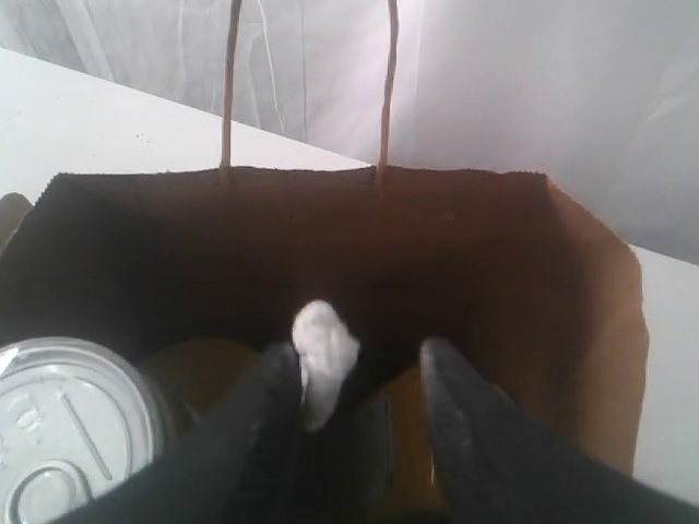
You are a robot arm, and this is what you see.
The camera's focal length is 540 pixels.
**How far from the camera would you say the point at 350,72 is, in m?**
0.678 metres

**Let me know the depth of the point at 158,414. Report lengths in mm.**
155 millimetres

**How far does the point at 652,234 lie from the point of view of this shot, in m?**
0.636 metres

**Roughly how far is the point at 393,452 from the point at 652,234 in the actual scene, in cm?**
47.9 centimetres

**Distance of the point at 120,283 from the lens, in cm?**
26.3 centimetres

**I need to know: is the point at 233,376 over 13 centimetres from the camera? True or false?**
True

